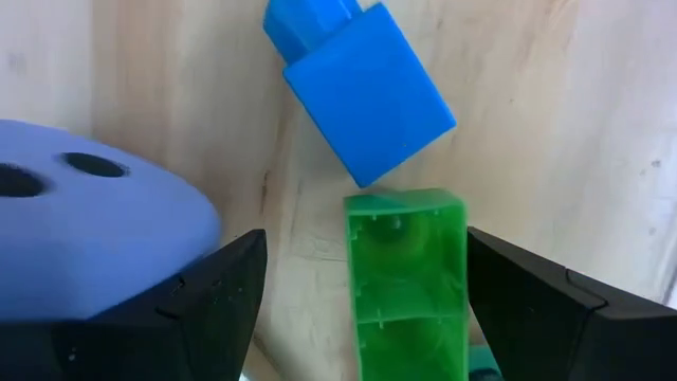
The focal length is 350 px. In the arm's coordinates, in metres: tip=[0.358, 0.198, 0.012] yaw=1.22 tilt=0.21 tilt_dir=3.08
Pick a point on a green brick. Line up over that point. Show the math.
Green brick: pixel (407, 280)
Spot straight below the gripper: (369, 248)
Error right in the picture ≈ 0.010 m
Error up in the picture ≈ -0.005 m
Picture right, in the arm's axes = (cos(yaw), sin(yaw)) = (cos(1.22), sin(1.22)) = (0.344, 0.939)
Picture up, in the arm's axes = (-sin(yaw), cos(yaw)) = (-0.939, 0.344)
Move = error right * picture right + error up * picture up = 0.010 * (0.344, 0.939) + (-0.005) * (-0.939, 0.344) = (0.008, 0.008) m
New position = tip + move = (0.358, 0.198) + (0.008, 0.008) = (0.366, 0.206) m
Distance to move = sqrt(0.008^2 + 0.008^2) = 0.011 m
Lined up before the move (within 0.02 m)? 0.011 < 0.02, so yes
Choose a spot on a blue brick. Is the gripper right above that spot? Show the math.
Blue brick: pixel (360, 90)
Spot straight below the gripper: (369, 248)
Error right in the picture ≈ -0.004 m
Error up in the picture ≈ 0.046 m
Picture right, in the arm's axes = (cos(yaw), sin(yaw)) = (cos(1.22), sin(1.22)) = (0.344, 0.939)
Picture up, in the arm's axes = (-sin(yaw), cos(yaw)) = (-0.939, 0.344)
Move = error right * picture right + error up * picture up = -0.004 * (0.344, 0.939) + 0.046 * (-0.939, 0.344) = (-0.045, 0.012) m
New position = tip + move = (0.358, 0.198) + (-0.045, 0.012) = (0.313, 0.210) m
Distance to move = sqrt((-0.045)^2 + 0.012^2) = 0.047 m
Lined up (within 0.02 m)? 0.047 >= 0.02, so no
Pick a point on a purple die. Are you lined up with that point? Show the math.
Purple die: pixel (86, 233)
Spot straight below the gripper: (369, 248)
Error right in the picture ≈ -0.056 m
Error up in the picture ≈ 0.017 m
Picture right, in the arm's axes = (cos(yaw), sin(yaw)) = (cos(1.22), sin(1.22)) = (0.344, 0.939)
Picture up, in the arm's axes = (-sin(yaw), cos(yaw)) = (-0.939, 0.344)
Move = error right * picture right + error up * picture up = -0.056 * (0.344, 0.939) + 0.017 * (-0.939, 0.344) = (-0.035, -0.047) m
New position = tip + move = (0.358, 0.198) + (-0.035, -0.047) = (0.323, 0.151) m
Distance to move = sqrt((-0.035)^2 + (-0.047)^2) = 0.059 m
Lined up (within 0.02 m)? 0.059 >= 0.02, so no
